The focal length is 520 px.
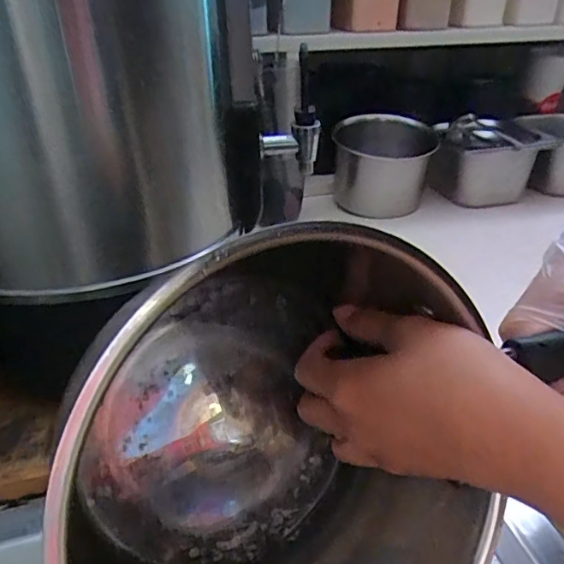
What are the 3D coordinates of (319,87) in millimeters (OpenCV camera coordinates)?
(55, -282, 756)

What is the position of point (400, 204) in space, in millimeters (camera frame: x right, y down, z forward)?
(173, -112, 754)

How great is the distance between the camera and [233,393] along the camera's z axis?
0.273m

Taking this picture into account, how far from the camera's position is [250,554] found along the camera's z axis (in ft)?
0.903

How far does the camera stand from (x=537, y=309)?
0.915ft

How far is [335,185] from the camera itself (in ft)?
2.655

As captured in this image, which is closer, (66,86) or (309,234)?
(309,234)

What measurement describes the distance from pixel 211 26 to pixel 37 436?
31.8cm

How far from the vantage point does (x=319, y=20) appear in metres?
0.709

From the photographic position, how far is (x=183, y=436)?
0.261 meters

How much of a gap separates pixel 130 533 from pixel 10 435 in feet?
0.659

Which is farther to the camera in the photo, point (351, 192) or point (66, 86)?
point (351, 192)

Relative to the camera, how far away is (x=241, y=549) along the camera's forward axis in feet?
0.899

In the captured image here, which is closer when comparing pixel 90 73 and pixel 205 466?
pixel 205 466

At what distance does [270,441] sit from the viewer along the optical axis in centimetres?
28.2

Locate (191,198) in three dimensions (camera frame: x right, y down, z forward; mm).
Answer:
(-117, -108, 673)

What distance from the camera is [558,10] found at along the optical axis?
32.16 inches

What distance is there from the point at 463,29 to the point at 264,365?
0.731 meters

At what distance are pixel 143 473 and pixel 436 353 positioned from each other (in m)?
0.151

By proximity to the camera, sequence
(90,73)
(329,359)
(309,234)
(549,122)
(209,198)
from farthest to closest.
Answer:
(549,122) → (209,198) → (90,73) → (329,359) → (309,234)

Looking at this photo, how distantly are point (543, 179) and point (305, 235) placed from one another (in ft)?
2.469

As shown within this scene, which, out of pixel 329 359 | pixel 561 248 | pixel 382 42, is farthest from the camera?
pixel 382 42

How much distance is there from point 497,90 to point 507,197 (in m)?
0.227
